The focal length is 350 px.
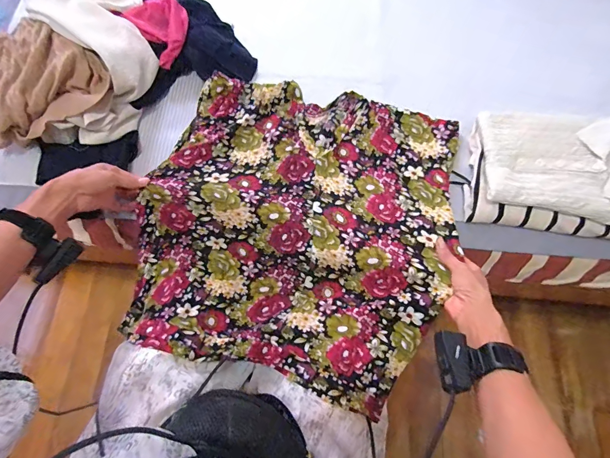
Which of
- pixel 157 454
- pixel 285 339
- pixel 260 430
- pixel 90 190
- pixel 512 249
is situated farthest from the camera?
pixel 512 249

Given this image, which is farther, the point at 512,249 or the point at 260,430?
the point at 512,249

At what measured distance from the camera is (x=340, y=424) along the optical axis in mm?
505

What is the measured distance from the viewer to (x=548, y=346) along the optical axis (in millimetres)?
1084

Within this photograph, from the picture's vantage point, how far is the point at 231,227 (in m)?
0.60

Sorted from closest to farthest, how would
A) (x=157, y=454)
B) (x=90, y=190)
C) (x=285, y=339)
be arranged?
(x=157, y=454) → (x=90, y=190) → (x=285, y=339)

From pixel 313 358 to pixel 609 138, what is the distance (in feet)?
2.10

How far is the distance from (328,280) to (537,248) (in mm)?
368

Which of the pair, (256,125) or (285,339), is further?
(256,125)

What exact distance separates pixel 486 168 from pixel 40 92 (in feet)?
2.55

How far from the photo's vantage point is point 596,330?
1.12 metres

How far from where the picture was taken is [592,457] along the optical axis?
103.0 cm

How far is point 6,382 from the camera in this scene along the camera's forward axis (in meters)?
0.30

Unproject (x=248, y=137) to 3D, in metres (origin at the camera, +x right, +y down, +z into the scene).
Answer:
(-0.112, -0.176, 0.664)

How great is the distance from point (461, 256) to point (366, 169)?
221 millimetres

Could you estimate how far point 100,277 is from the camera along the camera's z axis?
99.5cm

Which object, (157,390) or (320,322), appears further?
(320,322)

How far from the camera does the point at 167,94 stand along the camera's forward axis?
0.68 metres

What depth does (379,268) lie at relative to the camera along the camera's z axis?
0.58 m

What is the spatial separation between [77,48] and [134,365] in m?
0.54

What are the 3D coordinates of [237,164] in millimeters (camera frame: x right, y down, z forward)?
(-128, -121, 640)

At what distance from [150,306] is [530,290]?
104.5cm

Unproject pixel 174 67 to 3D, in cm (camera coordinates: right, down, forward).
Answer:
(-26.2, -32.3, 67.4)
